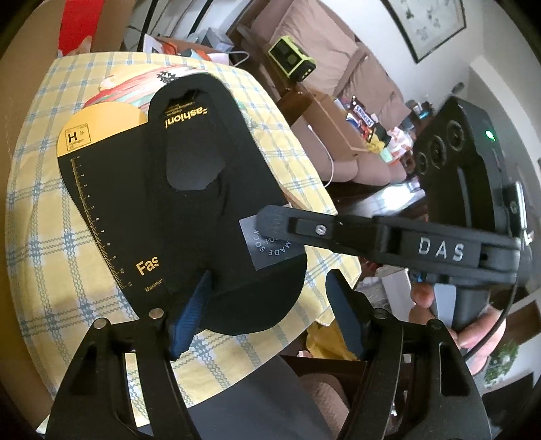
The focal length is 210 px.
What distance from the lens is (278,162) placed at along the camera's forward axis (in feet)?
0.805

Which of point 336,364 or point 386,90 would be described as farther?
point 386,90

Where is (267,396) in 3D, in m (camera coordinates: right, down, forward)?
(-0.001, 0.148, 0.126)

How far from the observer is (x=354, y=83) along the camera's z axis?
1.075m

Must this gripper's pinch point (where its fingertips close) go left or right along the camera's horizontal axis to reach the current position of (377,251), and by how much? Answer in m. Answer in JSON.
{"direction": "right", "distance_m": 0.042}

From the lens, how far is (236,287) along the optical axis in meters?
0.120

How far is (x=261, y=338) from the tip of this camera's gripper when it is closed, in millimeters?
56

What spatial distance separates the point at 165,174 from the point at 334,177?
82.5 centimetres

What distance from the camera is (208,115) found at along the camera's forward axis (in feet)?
0.476

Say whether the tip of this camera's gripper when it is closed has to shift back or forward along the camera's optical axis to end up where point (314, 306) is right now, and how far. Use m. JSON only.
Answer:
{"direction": "forward", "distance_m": 0.050}

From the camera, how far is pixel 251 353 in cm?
12.8

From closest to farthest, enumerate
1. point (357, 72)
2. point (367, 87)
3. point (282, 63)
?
1. point (282, 63)
2. point (357, 72)
3. point (367, 87)

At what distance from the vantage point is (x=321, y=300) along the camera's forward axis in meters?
0.188

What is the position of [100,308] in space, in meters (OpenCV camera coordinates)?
(-0.102, 0.055, 0.087)

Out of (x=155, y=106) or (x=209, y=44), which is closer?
(x=155, y=106)

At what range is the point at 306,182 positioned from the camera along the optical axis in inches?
10.23

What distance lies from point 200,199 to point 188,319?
0.254ft

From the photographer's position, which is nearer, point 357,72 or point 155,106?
point 155,106

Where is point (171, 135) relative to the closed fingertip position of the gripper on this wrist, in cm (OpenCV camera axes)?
(-7.5, -9.8, 1.0)

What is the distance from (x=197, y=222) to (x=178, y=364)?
95mm

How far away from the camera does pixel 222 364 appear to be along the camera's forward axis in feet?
0.373

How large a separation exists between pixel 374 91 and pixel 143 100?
5.260 ft

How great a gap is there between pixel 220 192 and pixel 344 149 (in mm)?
733

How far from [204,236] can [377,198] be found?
232.2 centimetres

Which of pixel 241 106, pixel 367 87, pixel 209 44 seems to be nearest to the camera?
pixel 241 106

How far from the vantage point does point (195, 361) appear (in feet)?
0.346

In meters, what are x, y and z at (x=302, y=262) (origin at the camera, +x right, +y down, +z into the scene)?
(0.021, 0.028, 0.126)
